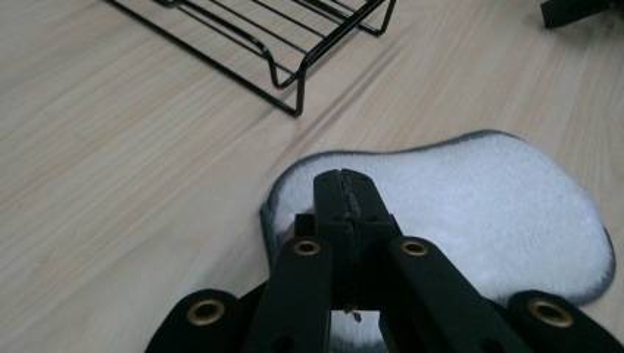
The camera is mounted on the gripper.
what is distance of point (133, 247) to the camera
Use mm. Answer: About 147 mm.
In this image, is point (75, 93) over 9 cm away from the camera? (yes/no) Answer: Yes.
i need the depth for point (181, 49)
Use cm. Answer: About 21.7 cm.
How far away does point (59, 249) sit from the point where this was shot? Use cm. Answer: About 14.3 cm.
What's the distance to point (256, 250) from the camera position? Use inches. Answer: About 6.0 in.
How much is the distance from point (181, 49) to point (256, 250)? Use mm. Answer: About 152 mm.
